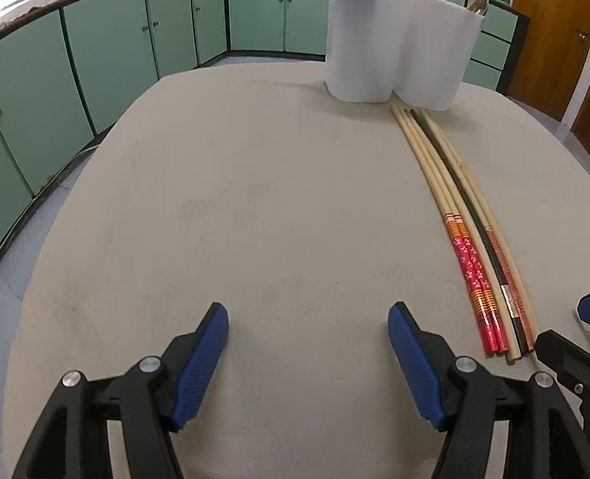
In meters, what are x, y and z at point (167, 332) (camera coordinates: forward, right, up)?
(0.117, -0.058, -0.041)

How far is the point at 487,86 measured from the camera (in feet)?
4.941

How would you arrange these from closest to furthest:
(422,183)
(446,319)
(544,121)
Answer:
(446,319)
(422,183)
(544,121)

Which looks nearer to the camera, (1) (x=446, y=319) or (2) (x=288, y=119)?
(1) (x=446, y=319)

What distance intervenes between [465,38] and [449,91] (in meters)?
0.065

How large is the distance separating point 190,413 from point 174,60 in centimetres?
187.1

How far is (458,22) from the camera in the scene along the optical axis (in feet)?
0.571

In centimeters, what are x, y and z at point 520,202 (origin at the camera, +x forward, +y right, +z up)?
(17.5, 17.5, 2.9)

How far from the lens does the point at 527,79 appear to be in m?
1.660

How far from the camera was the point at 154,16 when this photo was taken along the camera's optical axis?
106.1 centimetres

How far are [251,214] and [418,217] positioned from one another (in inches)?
3.80

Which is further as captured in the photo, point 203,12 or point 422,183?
point 203,12

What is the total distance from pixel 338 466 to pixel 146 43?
1711 mm

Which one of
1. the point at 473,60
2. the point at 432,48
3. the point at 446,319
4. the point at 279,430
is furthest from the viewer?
the point at 473,60

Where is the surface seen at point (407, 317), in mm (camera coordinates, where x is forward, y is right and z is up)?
(101, 42, -30)

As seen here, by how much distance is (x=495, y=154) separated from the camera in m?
0.215

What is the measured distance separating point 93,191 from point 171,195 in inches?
2.89

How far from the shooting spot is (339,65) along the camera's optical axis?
0.228 m

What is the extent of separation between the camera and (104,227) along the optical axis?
0.509 feet

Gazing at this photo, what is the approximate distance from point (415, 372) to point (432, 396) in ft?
0.055

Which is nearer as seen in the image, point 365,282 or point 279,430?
point 279,430

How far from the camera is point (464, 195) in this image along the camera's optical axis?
17.1 cm

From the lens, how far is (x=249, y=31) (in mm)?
1781
